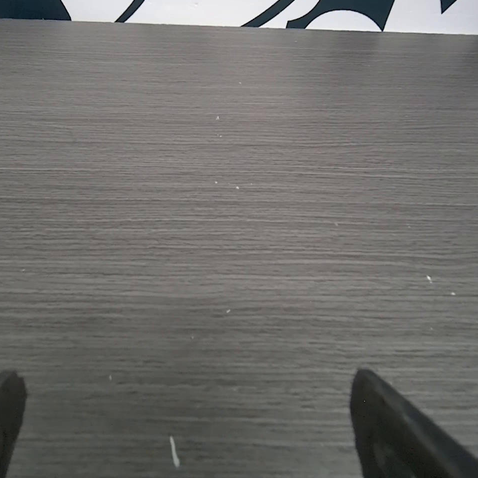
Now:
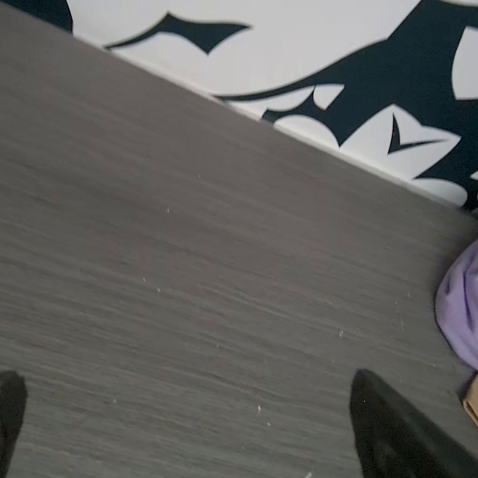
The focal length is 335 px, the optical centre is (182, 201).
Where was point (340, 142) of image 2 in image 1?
[381, 25]
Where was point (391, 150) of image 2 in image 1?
[444, 6]
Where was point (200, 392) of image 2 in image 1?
[339, 277]
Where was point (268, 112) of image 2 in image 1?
[290, 23]
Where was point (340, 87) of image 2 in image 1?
out of view
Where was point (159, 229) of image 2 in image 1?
[215, 136]
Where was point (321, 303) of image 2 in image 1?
[447, 154]
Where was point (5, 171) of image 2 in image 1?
[33, 132]
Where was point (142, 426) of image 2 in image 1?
[276, 332]
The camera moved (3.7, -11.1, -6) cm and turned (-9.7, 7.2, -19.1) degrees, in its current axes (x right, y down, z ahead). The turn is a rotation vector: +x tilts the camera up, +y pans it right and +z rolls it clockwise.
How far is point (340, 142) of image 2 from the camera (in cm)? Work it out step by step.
Match in image 1: (381, 25)
Lens distortion: small, but non-square pixels can throw off triangulation
Depth ≈ 46.7 cm
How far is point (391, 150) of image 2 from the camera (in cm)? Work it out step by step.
Match in image 1: (444, 6)
Lens distortion: small, but non-square pixels can throw off triangulation
Depth ≈ 46.0 cm
